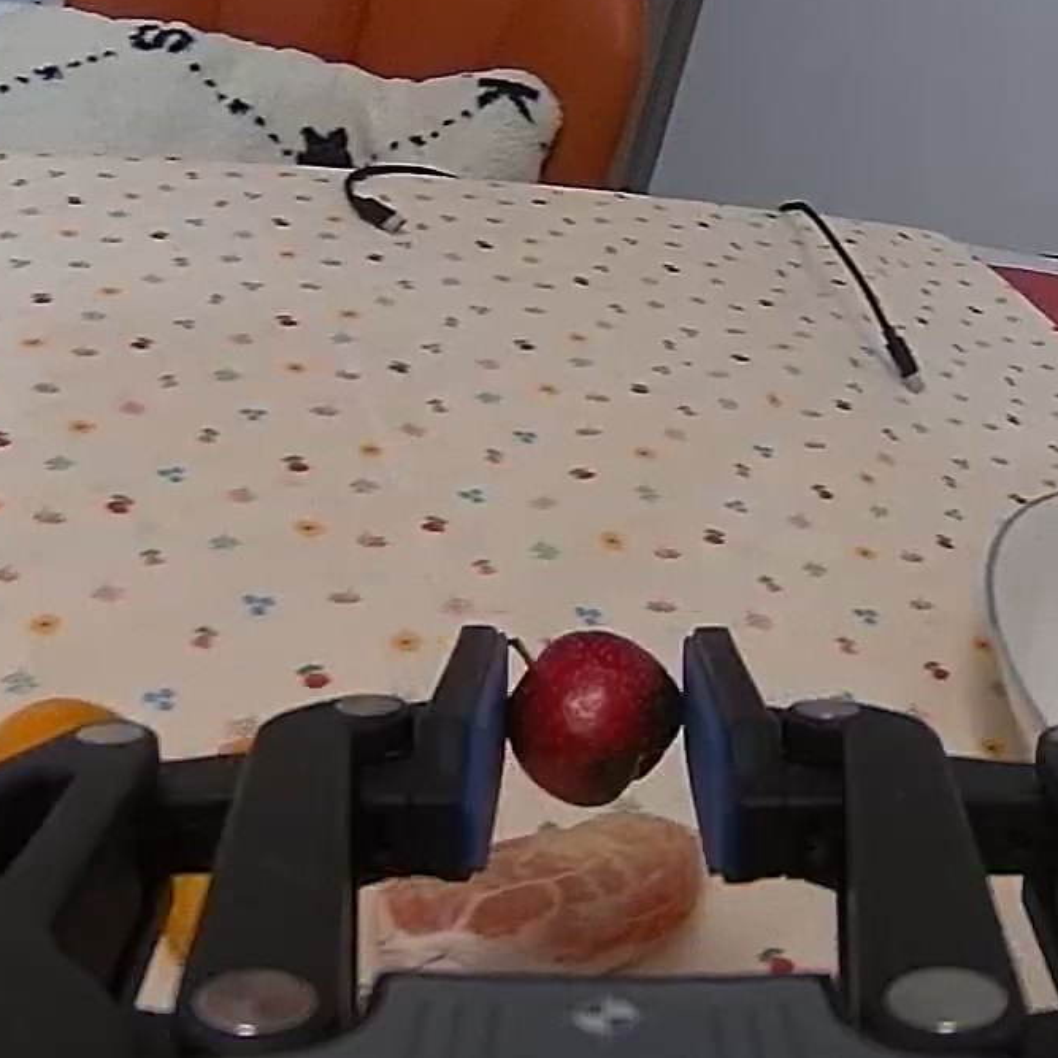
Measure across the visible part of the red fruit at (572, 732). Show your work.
Real span: about 2.0 cm
Opposite edges: (530, 775), (650, 655)
Span in the image = sqrt((650 - 530)^2 + (775 - 655)^2) = 170 px
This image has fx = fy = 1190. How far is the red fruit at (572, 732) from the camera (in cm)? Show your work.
Depth = focal length * real span / span in the image = 1190 * 2.0 / 170 = 14.0 cm
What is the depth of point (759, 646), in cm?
31.9
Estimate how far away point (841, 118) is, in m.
1.555
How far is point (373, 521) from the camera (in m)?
0.324
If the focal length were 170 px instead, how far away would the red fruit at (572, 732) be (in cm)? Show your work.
Depth = focal length * real span / span in the image = 170 * 2.0 / 170 = 2.0 cm
